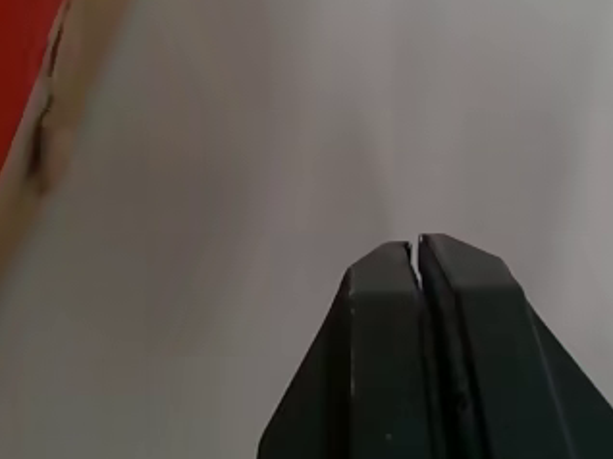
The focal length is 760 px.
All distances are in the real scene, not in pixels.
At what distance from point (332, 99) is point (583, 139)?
0.049 metres

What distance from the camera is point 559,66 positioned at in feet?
0.484

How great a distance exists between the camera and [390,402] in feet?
0.211

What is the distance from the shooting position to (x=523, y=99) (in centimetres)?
14.5

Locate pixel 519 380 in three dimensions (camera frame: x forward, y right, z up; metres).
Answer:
(0.063, 0.018, -0.013)

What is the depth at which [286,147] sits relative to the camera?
13.6 centimetres

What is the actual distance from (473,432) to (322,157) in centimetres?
8.0

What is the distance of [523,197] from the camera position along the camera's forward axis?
0.449 ft

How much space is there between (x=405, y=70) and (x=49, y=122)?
0.069 meters

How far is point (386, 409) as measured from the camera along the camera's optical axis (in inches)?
2.52

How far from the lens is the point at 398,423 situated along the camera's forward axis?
0.063m

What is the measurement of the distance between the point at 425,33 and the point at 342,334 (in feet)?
0.304

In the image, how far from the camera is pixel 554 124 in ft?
0.469

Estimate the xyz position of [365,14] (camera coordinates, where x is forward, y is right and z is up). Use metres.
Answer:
(0.149, 0.012, 0.043)

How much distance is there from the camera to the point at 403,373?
0.067 metres

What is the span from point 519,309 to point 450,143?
74 mm

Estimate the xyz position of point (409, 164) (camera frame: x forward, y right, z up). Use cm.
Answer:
(13.8, 1.9, 1.2)
